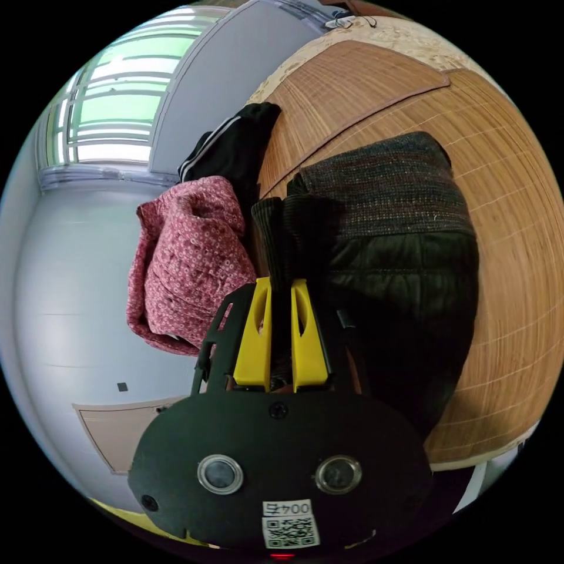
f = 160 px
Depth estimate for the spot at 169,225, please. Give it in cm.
33.4
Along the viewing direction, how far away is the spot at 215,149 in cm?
41.5
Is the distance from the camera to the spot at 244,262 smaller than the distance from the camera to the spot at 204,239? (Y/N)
N
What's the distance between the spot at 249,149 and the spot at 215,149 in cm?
11.9
